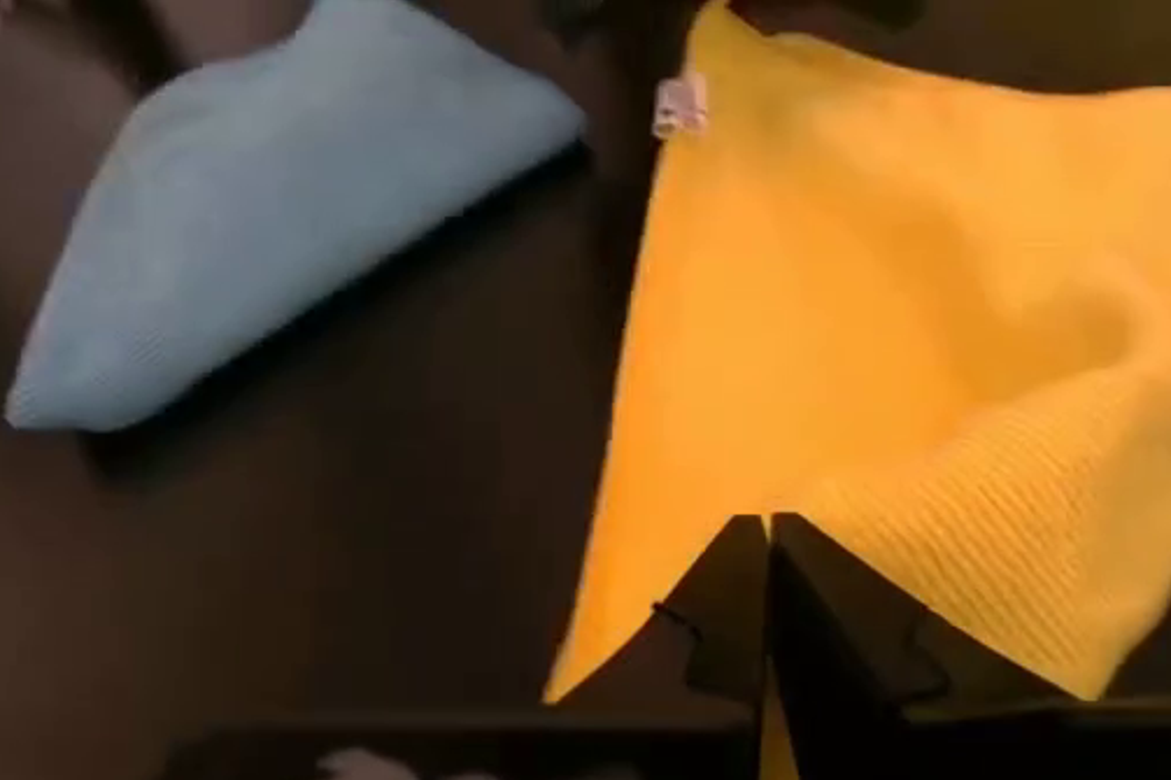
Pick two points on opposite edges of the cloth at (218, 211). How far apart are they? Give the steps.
Actual size ≈ 17.4 cm
Endpoints: (31, 333), (475, 46)
Size in pixels = √((475 − 31)² + (333 − 46)²) = 529 px
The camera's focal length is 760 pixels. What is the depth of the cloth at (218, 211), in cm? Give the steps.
Depth = focal length × actual size ÷ size in pixels = 760 × 17.4 ÷ 529 = 25.0 cm
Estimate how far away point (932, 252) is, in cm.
21.2
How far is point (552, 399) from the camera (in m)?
0.21
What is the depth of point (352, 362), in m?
0.22
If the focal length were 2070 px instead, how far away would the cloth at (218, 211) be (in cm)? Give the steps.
Depth = focal length × actual size ÷ size in pixels = 2070 × 17.4 ÷ 529 = 68.1 cm
